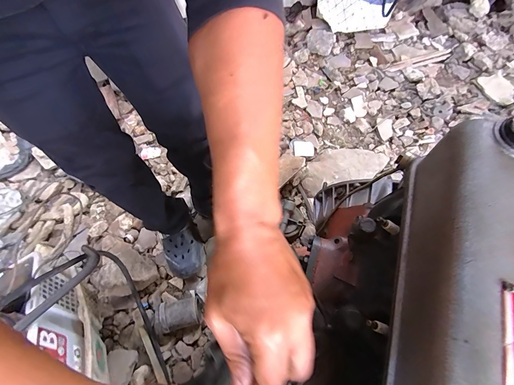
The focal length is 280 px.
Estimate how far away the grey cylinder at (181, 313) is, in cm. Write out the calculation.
Edges: (154, 324), (201, 314)
Physical span ≈ 13.7 cm
Span in the image = sqrt((201 - 154)^2 + (324 - 314)^2) = 48 px
Distance = focal length * physical span / span in the image = 280 * 13.7 / 48 = 79.9 cm
